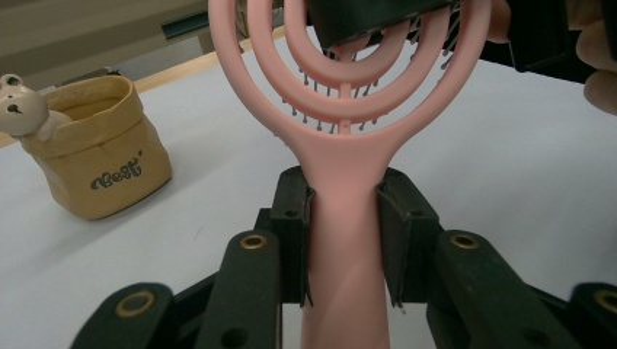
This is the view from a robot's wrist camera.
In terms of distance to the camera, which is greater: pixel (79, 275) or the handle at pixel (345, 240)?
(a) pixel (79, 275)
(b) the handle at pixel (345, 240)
(a) pixel (79, 275)
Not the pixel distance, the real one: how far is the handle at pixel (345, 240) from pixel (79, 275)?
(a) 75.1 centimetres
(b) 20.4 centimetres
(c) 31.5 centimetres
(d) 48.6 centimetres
(b) 20.4 centimetres
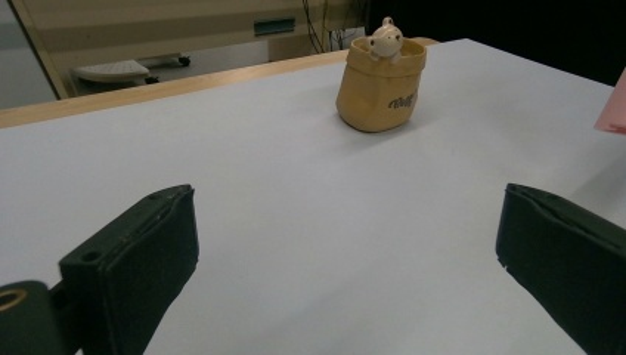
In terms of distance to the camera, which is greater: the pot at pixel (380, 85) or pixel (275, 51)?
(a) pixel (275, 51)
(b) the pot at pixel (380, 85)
(a) pixel (275, 51)
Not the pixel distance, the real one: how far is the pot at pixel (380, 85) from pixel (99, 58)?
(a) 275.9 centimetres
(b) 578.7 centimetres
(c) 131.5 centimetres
(c) 131.5 centimetres
